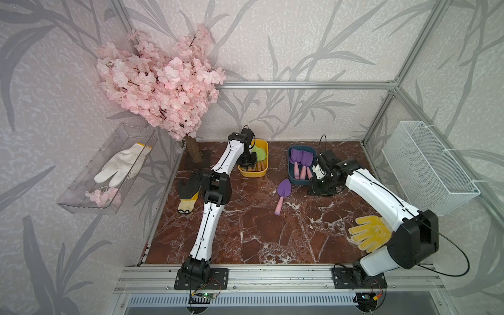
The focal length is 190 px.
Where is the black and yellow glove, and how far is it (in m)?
(185, 178), 1.057 m
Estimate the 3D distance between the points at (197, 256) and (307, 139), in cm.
92.1
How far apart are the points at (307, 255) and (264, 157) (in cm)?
55.1
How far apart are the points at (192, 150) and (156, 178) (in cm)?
23.3
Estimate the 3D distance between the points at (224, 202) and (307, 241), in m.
0.417
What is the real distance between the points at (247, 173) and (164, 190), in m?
0.476
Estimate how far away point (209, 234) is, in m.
0.675
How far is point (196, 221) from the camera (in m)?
0.904
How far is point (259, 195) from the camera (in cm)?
99.2
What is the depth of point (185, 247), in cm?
83.1
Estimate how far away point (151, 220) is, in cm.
95.6
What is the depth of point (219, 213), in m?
0.710
